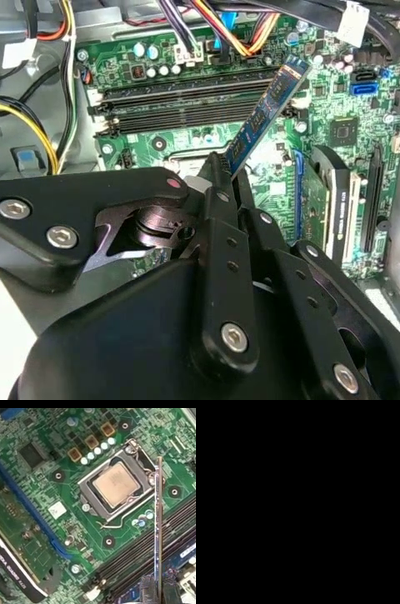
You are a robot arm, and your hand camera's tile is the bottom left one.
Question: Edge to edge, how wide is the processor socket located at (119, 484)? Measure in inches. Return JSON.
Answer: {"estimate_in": 2.7}

